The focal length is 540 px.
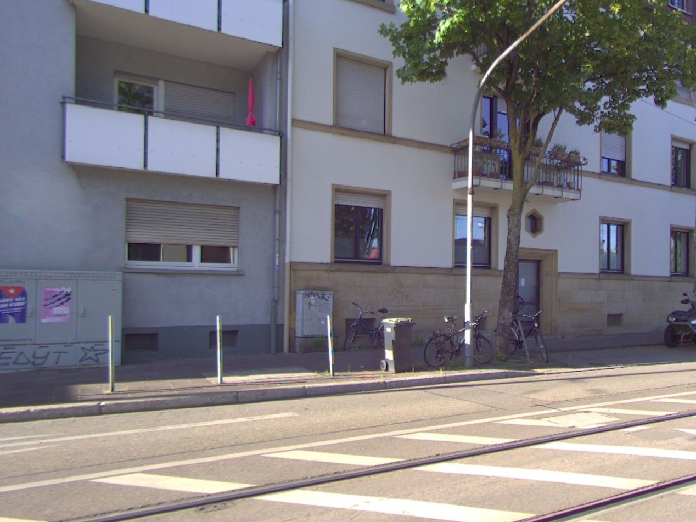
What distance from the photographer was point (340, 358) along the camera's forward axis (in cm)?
1055

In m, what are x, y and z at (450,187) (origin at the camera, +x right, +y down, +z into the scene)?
(2.74, -1.86, 14.19)

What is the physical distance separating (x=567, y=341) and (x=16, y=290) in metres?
12.1

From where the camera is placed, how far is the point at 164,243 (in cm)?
1127

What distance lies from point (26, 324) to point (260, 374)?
417 centimetres

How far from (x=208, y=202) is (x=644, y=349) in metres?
11.0

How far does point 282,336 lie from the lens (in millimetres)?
11997

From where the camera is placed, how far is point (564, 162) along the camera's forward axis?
609 inches

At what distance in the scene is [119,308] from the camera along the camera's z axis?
35.2 feet

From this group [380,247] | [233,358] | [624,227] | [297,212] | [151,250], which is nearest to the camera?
[233,358]

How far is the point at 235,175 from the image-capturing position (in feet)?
38.3

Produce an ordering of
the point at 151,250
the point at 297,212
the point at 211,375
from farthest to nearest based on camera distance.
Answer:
1. the point at 297,212
2. the point at 151,250
3. the point at 211,375

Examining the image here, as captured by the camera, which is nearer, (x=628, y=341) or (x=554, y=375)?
(x=554, y=375)

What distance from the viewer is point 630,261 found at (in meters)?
17.3

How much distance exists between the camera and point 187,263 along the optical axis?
37.5 feet

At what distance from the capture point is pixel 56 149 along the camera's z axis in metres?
10.4

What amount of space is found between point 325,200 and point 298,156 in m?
1.12

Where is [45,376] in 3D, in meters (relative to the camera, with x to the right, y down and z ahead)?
(-4.57, 1.69, 8.63)

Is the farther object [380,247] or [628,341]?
[628,341]

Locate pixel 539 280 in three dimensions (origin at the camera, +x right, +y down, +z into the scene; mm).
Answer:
(5786, 548, 15869)

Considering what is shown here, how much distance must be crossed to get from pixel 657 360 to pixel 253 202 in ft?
30.8

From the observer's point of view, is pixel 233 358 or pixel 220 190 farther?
pixel 220 190

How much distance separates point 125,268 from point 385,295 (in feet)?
18.9
